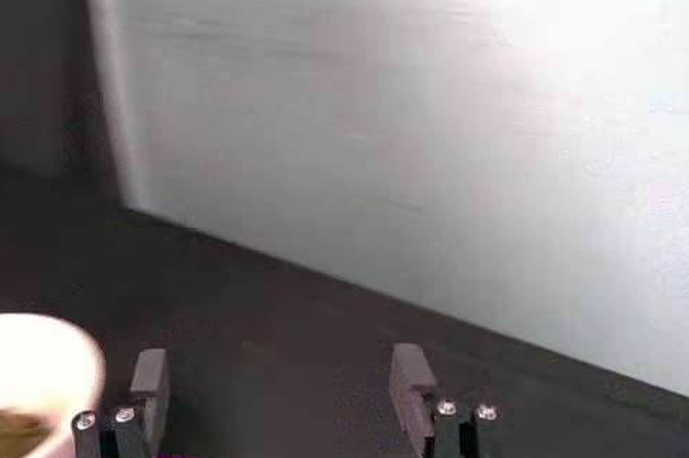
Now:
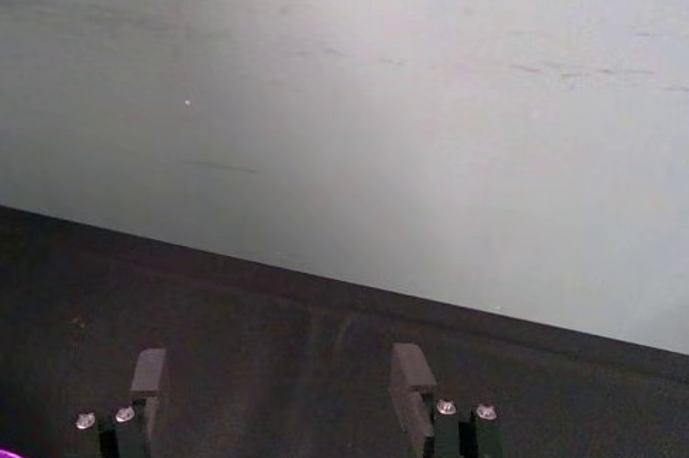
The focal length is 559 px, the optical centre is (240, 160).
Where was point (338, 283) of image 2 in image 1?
[513, 341]
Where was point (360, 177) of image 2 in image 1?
[542, 224]
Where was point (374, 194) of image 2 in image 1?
[558, 244]
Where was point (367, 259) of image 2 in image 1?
[545, 314]
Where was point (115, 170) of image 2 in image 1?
[283, 196]
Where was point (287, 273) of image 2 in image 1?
[456, 323]
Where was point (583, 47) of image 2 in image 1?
out of view
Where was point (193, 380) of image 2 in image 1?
[353, 420]
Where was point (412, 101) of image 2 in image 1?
[610, 146]
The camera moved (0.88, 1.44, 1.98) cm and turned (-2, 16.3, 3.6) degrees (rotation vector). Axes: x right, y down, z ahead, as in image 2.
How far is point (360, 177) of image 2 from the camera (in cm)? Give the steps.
In image 1: (542, 224)
Lens distortion: small
With the camera's turn undone = (542, 224) rotated by (2, -16.3, -3.6) degrees = (362, 186)
Shift in y = 186 - 177 = 9 px, too small to triangulate
Estimated depth ≈ 74.1 cm
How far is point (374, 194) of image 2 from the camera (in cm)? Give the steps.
In image 1: (558, 244)
Lens distortion: small
With the camera's turn undone = (558, 244) rotated by (2, -16.3, -3.6) degrees = (375, 203)
Shift in y = 203 - 194 = 9 px, too small to triangulate
Estimated depth ≈ 74.3 cm
